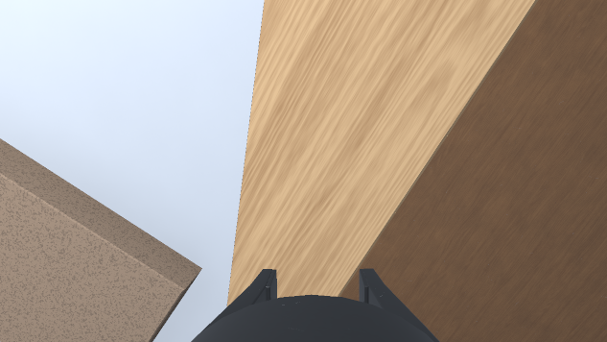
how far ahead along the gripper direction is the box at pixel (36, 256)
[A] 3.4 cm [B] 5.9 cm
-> [B] 5.9 cm
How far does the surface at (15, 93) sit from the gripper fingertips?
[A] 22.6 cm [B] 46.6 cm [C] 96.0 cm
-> [A] 22.6 cm
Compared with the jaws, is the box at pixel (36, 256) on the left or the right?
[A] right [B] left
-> [B] left
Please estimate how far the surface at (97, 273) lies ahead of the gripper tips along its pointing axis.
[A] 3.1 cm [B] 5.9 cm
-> [B] 5.9 cm
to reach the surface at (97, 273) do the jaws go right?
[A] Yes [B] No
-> [B] No
